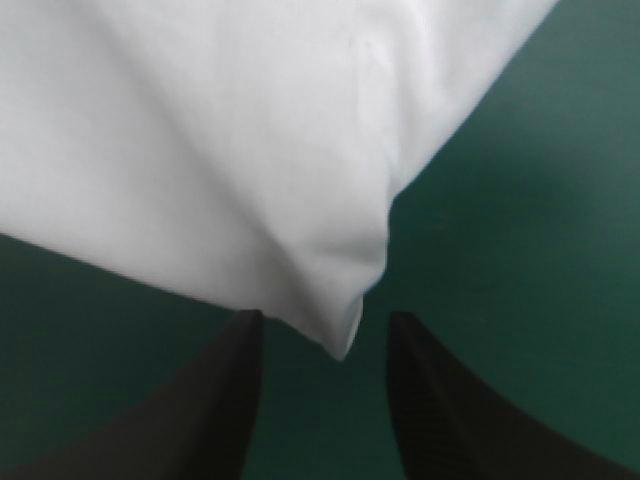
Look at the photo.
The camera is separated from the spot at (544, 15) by 10.5 centimeters.
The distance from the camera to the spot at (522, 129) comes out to 11.6 centimeters.
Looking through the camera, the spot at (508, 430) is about 7.3 centimeters away.
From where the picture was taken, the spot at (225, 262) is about 13.6 centimeters away.
